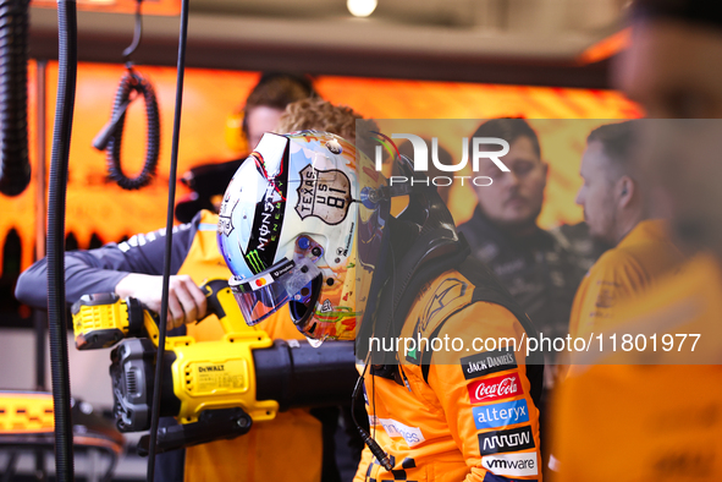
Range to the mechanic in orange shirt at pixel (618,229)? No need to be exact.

1.7 m.

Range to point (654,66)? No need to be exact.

1.4 m.

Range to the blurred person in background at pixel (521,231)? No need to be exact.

1.8 m.

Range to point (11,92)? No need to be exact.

1.6 m.

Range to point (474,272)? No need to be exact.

1.8 m.

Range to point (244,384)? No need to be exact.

2.0 m.

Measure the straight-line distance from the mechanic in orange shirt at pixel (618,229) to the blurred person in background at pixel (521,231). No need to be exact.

0.2 m.

